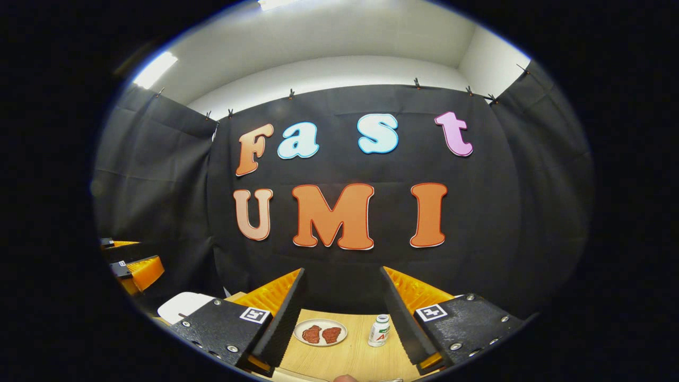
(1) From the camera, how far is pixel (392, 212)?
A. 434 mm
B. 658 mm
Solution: B
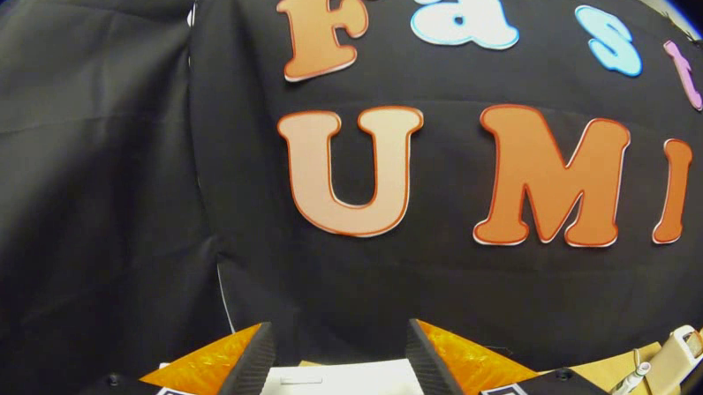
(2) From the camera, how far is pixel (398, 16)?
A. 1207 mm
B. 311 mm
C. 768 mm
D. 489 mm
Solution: D
